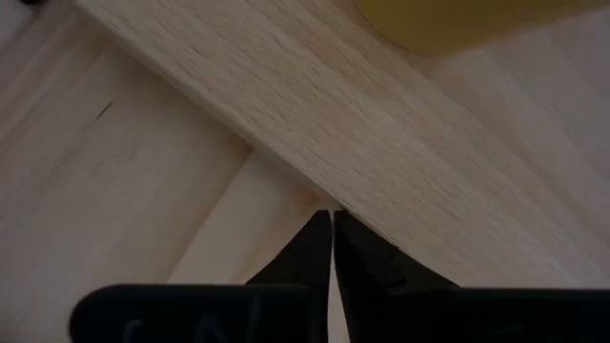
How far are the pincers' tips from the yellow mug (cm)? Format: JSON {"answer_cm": 8}
